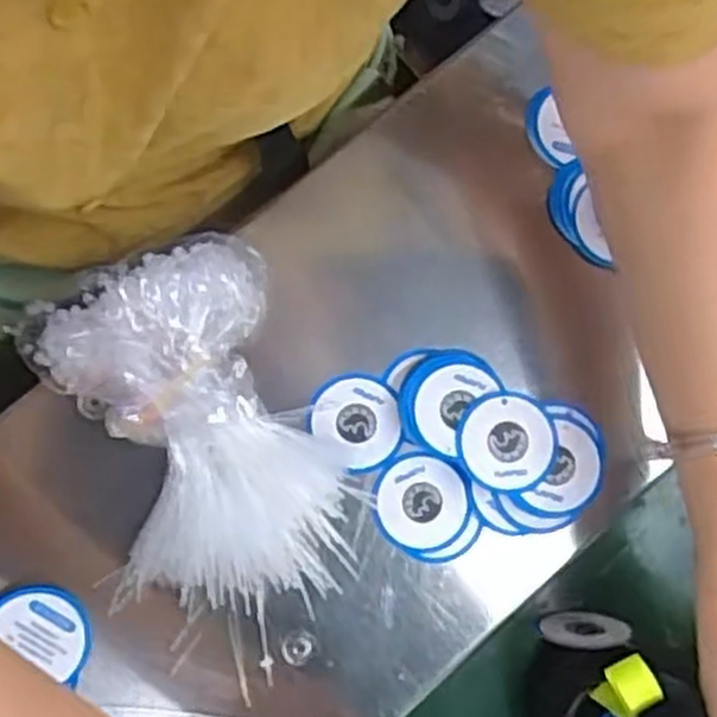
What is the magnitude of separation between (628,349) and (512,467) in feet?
0.382

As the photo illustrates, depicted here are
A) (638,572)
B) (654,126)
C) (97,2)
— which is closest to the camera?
(97,2)

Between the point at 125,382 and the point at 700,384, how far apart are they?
10.04 inches

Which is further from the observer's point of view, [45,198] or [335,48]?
[45,198]

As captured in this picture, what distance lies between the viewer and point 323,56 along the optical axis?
0.331 meters

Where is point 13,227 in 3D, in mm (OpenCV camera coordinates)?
(-184, -70, 494)

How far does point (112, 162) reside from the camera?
37.4 cm

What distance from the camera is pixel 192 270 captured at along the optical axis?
1.412ft

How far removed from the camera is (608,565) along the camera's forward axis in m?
0.490

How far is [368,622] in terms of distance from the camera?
449 mm

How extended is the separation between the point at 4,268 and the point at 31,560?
0.169 metres

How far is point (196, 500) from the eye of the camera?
0.422 meters

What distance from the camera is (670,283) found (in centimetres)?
38.3

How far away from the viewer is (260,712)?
442 millimetres

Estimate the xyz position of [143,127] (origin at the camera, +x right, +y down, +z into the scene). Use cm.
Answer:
(-8.2, -8.8, 35.2)

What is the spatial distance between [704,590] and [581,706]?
92 mm

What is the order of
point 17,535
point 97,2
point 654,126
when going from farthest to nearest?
point 17,535 → point 654,126 → point 97,2

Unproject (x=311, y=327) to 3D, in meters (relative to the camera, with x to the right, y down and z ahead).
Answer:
(-0.036, -0.024, 0.711)

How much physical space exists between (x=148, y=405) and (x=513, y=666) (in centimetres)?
23.2

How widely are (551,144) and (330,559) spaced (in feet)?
0.791

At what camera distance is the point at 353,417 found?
45.8 centimetres

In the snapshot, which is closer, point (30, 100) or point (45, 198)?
point (30, 100)

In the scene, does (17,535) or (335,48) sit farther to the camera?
(17,535)
